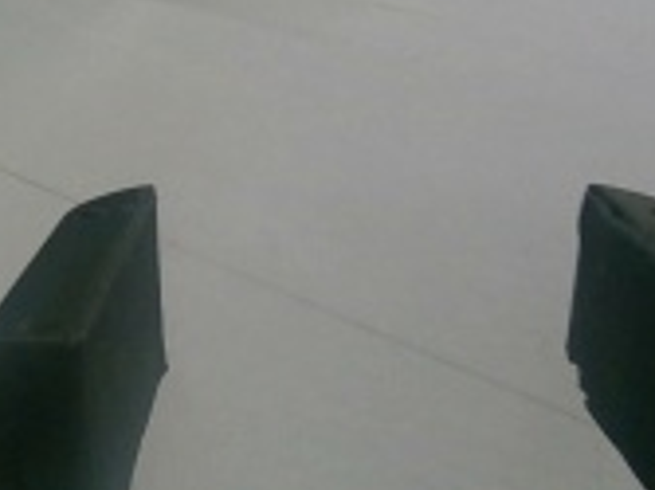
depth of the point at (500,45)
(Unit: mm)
The camera is 251 millimeters from the point at (500,45).

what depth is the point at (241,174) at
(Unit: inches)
The depth is 8.9 inches.

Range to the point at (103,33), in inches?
10.7 inches from the camera.

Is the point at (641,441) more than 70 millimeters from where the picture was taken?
yes

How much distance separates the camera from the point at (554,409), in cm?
The camera is 17.8 centimeters from the point at (554,409).

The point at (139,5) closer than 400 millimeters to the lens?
yes

